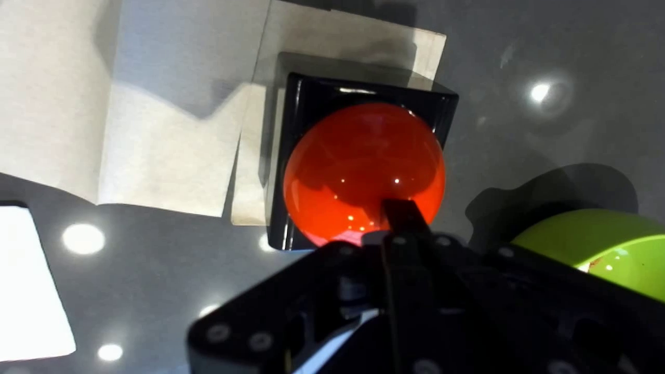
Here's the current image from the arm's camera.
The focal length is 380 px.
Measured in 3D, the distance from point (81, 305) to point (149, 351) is 3.0 inches.
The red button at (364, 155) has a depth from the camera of 6.8 inches.
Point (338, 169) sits 6.9 inches from the camera.
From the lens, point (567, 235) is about 12.1 inches away.
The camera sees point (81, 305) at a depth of 12.1 inches.
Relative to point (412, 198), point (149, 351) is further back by 6.6 inches.
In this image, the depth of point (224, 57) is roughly 9.5 inches.
